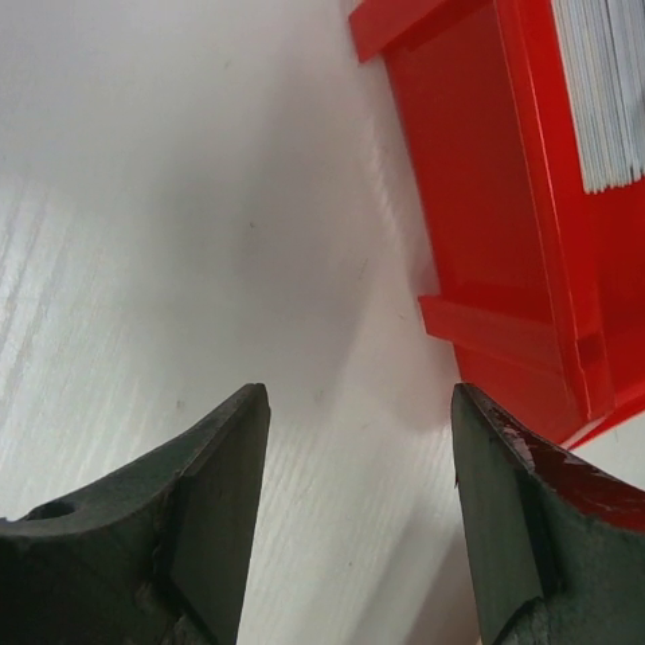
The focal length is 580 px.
Measured only along the gripper's pointing direction, how far away from the fingertips is the red bin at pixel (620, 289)? -> Roughly 0.075 meters.
The gripper must shift which way to line up with the red bin, left or right? -> Right.
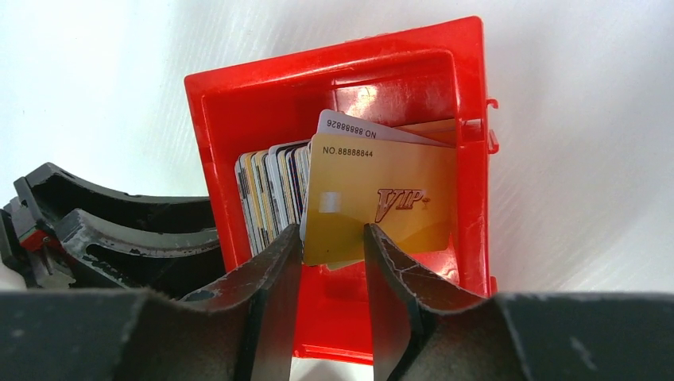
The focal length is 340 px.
Measured only along the gripper's pointing direction, how far away from the fingertips is the red bin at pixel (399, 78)? -> Roughly 0.082 meters.
The gripper must shift which way to line up with the gold card at pixel (382, 182), left or right? -> Right.
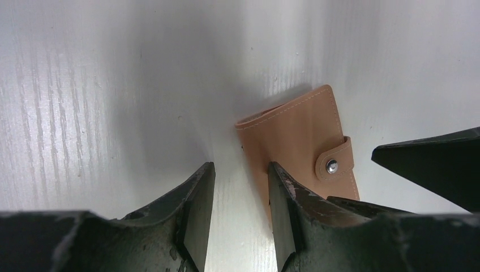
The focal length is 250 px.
Measured only along the gripper's pointing direction, how far away from the fingertips is the tan leather-like card holder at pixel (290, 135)? -> Roughly 0.016 meters.
The gripper must shift which way to line up with the tan leather-like card holder, left or right? -> Right.
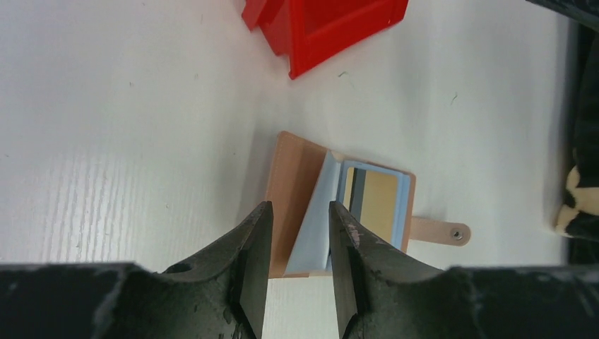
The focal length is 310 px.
Measured only along the gripper's pointing direction, how far away from the fingertips is the red bin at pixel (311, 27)? -> Roughly 0.134 meters.
The gripper must shift which way to line up with the card holder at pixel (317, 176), left or right? -> Right.
